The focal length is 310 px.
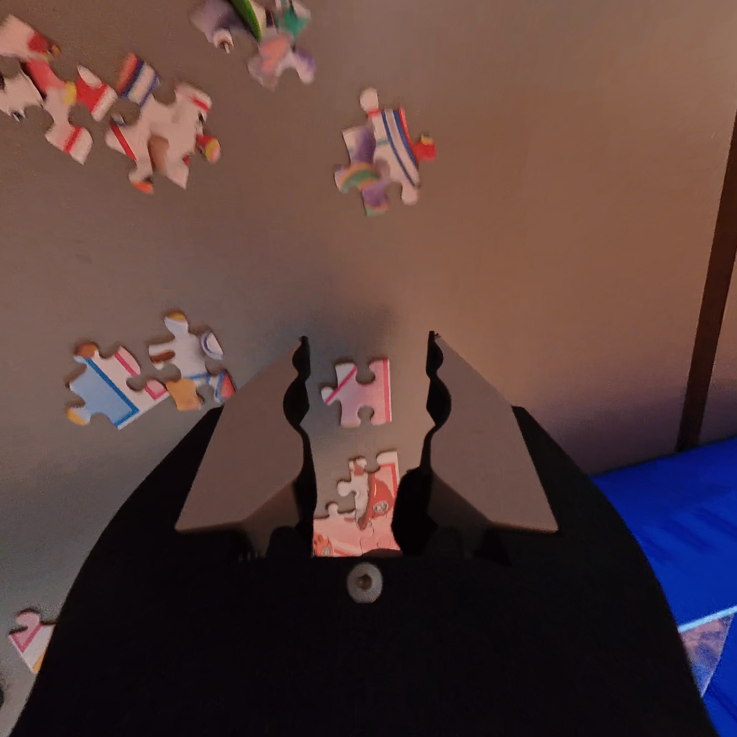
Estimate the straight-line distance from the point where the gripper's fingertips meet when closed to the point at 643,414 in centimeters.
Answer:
22.5

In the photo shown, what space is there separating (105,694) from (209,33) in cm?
20.9

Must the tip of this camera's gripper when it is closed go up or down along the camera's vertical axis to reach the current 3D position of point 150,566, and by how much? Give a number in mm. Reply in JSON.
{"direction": "down", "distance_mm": 50}

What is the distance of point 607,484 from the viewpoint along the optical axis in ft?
0.74

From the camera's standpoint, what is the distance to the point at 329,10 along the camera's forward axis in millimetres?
137

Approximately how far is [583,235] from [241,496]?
0.22 m

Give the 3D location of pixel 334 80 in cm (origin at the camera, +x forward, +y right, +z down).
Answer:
(14.4, -1.6, -13.4)

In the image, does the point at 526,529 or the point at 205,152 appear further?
the point at 205,152

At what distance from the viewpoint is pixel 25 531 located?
0.18 metres

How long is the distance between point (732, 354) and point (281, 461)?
32.8 centimetres

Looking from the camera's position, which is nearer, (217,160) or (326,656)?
(326,656)

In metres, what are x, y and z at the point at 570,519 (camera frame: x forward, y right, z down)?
(0.063, 0.041, 0.031)

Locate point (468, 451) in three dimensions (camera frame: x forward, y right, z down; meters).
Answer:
(0.077, 0.025, 0.021)

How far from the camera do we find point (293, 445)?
78mm

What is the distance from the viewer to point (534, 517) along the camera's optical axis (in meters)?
0.06

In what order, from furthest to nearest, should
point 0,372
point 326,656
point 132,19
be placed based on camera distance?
1. point 0,372
2. point 132,19
3. point 326,656

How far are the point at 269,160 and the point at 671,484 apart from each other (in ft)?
1.05

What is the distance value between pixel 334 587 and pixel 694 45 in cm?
29.5

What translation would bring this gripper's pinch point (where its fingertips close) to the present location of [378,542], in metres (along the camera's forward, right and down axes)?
(0.074, 0.007, 0.142)

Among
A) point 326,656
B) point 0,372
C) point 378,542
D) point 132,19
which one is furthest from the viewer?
point 378,542

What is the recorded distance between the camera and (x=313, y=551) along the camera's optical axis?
21.8cm

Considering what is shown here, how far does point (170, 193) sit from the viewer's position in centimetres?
14.7

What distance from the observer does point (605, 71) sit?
6.32 inches

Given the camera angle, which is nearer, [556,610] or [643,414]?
[556,610]

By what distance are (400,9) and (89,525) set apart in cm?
32.0

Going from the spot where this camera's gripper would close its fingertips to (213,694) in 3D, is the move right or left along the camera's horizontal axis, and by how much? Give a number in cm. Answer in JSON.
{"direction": "left", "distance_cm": 2.0}

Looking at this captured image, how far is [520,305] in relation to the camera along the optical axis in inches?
7.53
